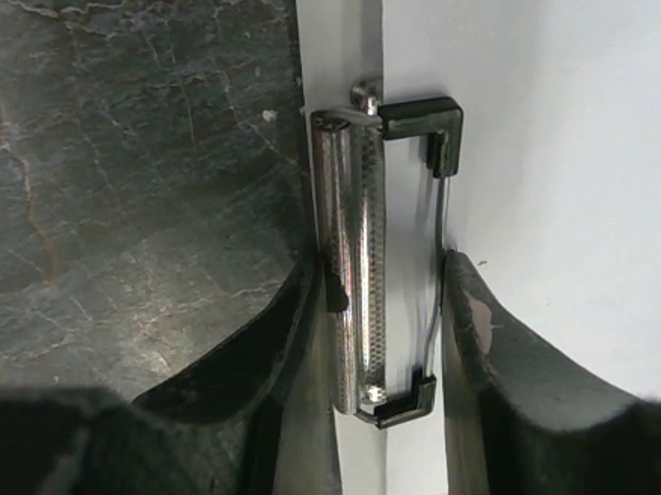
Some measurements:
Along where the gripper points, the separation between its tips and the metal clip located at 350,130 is 8 mm.
